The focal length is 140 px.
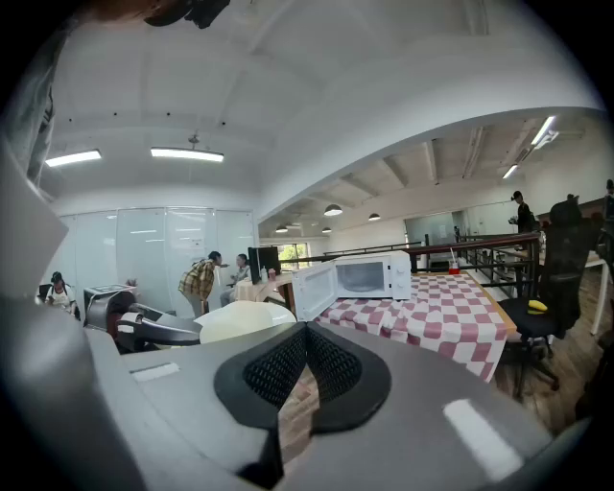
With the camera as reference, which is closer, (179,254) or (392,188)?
(179,254)

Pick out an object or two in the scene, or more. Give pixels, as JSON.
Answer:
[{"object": "plate", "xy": [245, 322]}]

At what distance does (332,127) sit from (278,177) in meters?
1.56

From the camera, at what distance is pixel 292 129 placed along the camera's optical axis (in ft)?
8.22

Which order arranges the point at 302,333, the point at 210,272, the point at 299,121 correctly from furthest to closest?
the point at 299,121 > the point at 210,272 > the point at 302,333

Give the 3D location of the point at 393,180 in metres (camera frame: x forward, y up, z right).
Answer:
(4.498, 2.362, 3.067)

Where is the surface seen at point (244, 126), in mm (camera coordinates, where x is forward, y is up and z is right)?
(2299, 2446, -1297)

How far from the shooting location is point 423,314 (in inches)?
19.74

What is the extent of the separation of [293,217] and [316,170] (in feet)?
12.20

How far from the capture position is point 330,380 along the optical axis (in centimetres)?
7.1

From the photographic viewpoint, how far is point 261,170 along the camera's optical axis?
353.3 cm

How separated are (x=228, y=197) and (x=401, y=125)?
3697 millimetres

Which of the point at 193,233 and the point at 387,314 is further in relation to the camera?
the point at 193,233

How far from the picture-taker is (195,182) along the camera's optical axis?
2.71 meters

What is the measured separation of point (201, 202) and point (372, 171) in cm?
488.5

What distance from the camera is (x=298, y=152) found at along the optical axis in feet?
8.10

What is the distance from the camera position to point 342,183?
4.57m

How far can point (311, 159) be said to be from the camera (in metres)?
2.27
